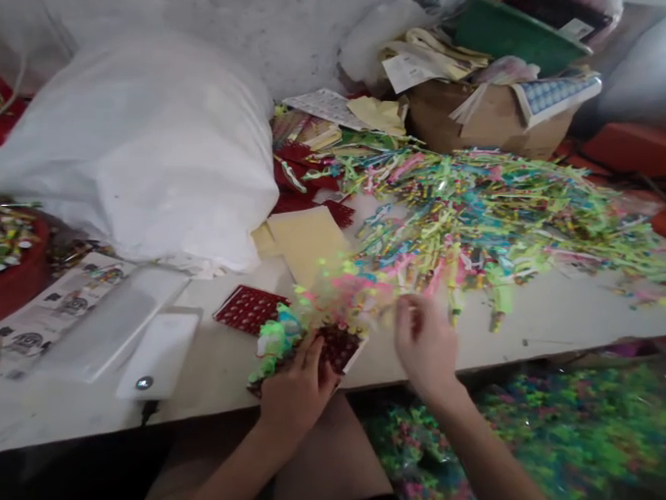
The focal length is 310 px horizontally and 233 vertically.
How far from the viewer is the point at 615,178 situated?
1.067m

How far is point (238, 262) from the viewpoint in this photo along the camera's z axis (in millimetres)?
472

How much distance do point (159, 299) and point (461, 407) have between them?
1.596 feet

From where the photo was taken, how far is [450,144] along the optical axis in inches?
34.43

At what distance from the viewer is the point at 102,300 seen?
0.522m

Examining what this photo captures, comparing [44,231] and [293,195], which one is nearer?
[44,231]

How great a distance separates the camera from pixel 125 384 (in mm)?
418

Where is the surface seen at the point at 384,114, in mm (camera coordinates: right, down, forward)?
(170, -598, 987)

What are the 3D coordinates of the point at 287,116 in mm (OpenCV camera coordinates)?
(-163, -631, 1049)

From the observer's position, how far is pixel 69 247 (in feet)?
1.923

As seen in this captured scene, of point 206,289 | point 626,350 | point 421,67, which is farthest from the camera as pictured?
point 626,350

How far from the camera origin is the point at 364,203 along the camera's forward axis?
83.2 centimetres

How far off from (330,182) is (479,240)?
0.430 metres

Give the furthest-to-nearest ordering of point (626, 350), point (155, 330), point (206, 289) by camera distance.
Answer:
point (626, 350) → point (206, 289) → point (155, 330)

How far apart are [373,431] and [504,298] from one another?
499 mm

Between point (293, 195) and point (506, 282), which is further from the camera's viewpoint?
point (293, 195)

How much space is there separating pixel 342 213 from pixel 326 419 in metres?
0.541

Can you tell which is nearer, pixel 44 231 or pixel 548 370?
pixel 44 231

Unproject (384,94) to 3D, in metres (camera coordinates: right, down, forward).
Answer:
(0.182, -0.723, 1.031)

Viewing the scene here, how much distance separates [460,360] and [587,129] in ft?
4.836

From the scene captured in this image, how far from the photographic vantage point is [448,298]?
607mm

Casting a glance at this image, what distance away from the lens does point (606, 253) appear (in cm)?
71.4

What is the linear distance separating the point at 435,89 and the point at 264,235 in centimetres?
69.6
